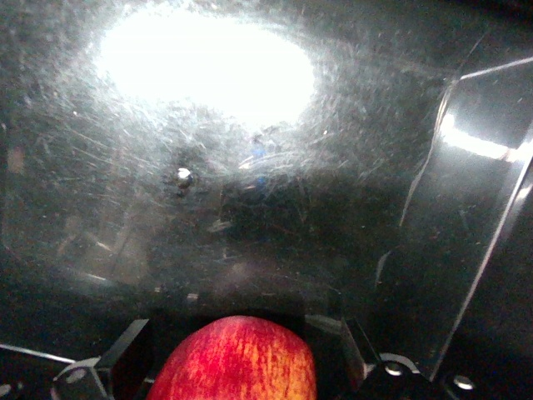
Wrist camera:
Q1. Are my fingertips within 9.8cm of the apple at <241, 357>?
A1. yes

